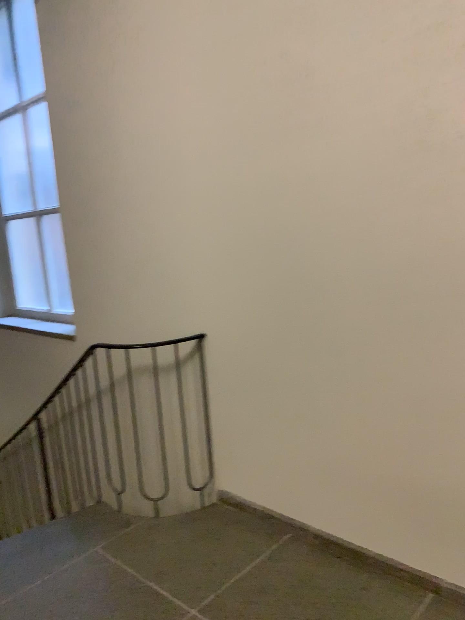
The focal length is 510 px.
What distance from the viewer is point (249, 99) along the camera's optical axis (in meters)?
2.22

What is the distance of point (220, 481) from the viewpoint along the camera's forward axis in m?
2.78

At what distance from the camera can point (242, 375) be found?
8.31 ft

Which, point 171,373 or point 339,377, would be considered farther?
point 171,373

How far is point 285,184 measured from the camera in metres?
2.16

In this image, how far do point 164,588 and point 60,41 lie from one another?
3.08 meters

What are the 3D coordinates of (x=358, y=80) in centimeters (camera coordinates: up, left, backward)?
(81, -46, -186)

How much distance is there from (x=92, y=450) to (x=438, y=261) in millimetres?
2736

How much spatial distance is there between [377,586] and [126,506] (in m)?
2.00

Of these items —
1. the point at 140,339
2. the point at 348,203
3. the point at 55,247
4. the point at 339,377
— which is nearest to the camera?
the point at 348,203

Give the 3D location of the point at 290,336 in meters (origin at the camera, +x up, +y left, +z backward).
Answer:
(-0.15, -0.26, -2.29)

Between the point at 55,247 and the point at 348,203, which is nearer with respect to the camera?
the point at 348,203

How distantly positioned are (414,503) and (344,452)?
13.1 inches

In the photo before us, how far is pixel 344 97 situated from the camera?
1911 mm

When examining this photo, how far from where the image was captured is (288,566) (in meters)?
2.17

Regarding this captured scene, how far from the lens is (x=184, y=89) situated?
2.49 meters

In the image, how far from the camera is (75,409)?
3609 mm

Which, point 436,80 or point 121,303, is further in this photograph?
point 121,303

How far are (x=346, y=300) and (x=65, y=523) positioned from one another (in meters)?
1.83

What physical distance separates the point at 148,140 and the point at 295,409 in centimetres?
159

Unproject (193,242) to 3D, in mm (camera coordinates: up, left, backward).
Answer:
(311, 192, -2619)

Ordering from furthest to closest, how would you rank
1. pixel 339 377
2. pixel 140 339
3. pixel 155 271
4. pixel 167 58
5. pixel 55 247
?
pixel 55 247, pixel 140 339, pixel 155 271, pixel 167 58, pixel 339 377

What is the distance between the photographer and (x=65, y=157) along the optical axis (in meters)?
3.34
